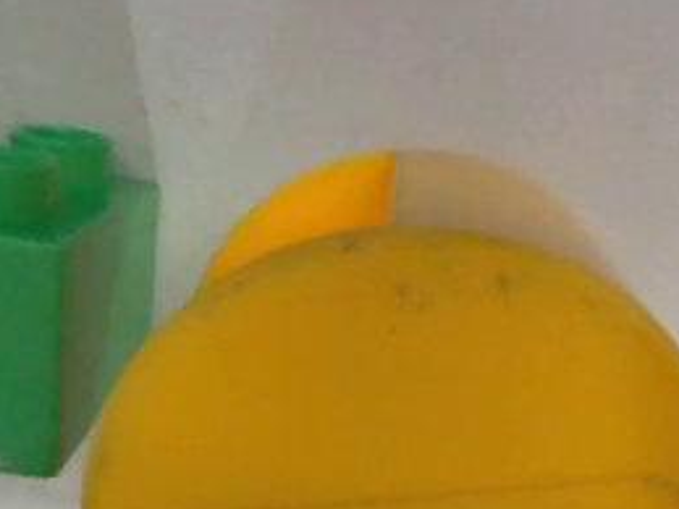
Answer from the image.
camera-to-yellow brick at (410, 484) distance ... 2.5 inches
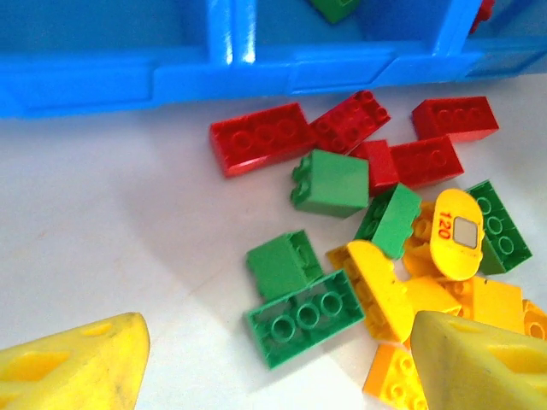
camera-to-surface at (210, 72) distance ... 7.3 inches
